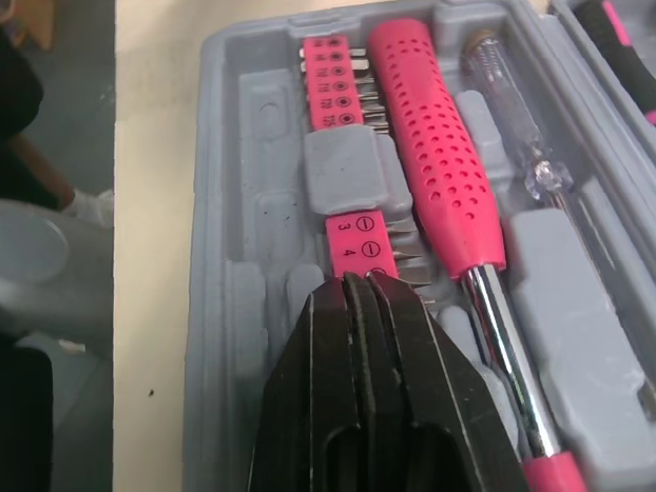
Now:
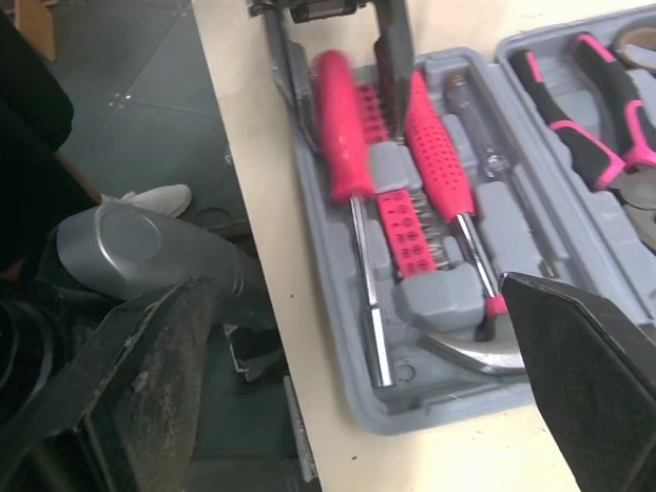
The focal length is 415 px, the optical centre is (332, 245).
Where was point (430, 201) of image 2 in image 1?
[424, 236]
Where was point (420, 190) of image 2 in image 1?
[407, 214]
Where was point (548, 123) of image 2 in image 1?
[645, 112]
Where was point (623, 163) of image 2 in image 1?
out of view
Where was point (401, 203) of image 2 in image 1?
[369, 237]
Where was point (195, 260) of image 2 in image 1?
hidden
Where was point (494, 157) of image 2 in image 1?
[544, 165]
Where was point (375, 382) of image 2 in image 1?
out of view
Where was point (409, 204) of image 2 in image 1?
[385, 240]
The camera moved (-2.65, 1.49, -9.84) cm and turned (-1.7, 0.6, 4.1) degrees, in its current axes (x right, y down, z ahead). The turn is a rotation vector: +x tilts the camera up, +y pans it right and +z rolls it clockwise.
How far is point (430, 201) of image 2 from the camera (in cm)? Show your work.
Match in image 1: (424, 236)
Lens distortion: small
Corrected for the turn = (424, 236) rotated by (1.7, -0.6, -4.1) degrees = (418, 217)
Disparity in y = 217 - 201 = 16 px
Pixels from centre = 217 - 245 = -28 px
Depth = (focal length * move down - pixels from centre * move ahead) / disparity = (415 * 1.49 - (-28) * (-9.84)) / 16 = (618.35 - 275.52) / 16 = 342.83 / 16 = 21.4 cm
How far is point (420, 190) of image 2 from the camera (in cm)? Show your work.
Match in image 1: (407, 214)
Lens distortion: small
Corrected for the turn = (407, 214) rotated by (1.7, -0.6, -4.1) degrees = (400, 197)
Disparity in x = 400 - 420 = -20 px
Pixels from centre = 400 - 332 = 68 px
Depth = (focal length * move right - pixels from centre * move ahead) / disparity = (415 * (-2.65) - 68 * (-9.84)) / (-20) = (-1099.75 - (-669.12)) / (-20) = -430.63 / (-20) = 21.5 cm
